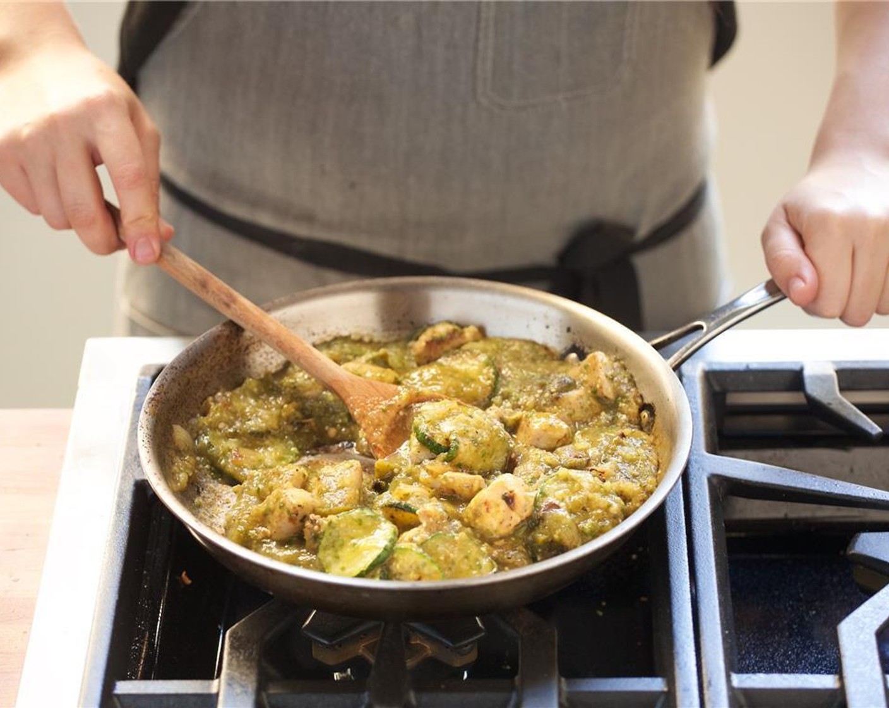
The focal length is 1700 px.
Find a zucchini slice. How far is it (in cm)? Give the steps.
Position in the image: (355, 542)
Edges: (318, 560), (394, 524)
Size in pixels = √((394 − 318)² + (560 − 524)²) = 84 px
Real size ≈ 4.1 cm
Depth = focal length × real size ÷ size in pixels = 1700 × 4.1 ÷ 84 = 83.0 cm
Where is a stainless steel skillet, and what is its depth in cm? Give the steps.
Position in the image: (392, 322)
Edges: (143, 464), (779, 299)
Size in pixels = √((779 − 143)² + (464 − 299)²) = 657 px
Real size ≈ 36.8 cm
Depth = focal length × real size ÷ size in pixels = 1700 × 36.8 ÷ 657 = 95.2 cm
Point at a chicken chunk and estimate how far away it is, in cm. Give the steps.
Position in the image: (442, 340)
Edges: (411, 350), (478, 329)
Size in pixels = √((478 − 411)² + (350 − 329)²) = 70 px
Real size ≈ 4.2 cm
Depth = focal length × real size ÷ size in pixels = 1700 × 4.2 ÷ 70 = 102.0 cm
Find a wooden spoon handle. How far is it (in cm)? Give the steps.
Position in the image: (244, 313)
Edges: (106, 204), (346, 385)
Size in pixels = √((346 − 106)² + (385 − 204)²) = 301 px
Real size ≈ 16.9 cm
Depth = focal length × real size ÷ size in pixels = 1700 × 16.9 ÷ 301 = 95.4 cm
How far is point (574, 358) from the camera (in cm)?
99.0
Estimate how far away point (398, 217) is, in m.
1.176
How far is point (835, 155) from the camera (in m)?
1.042
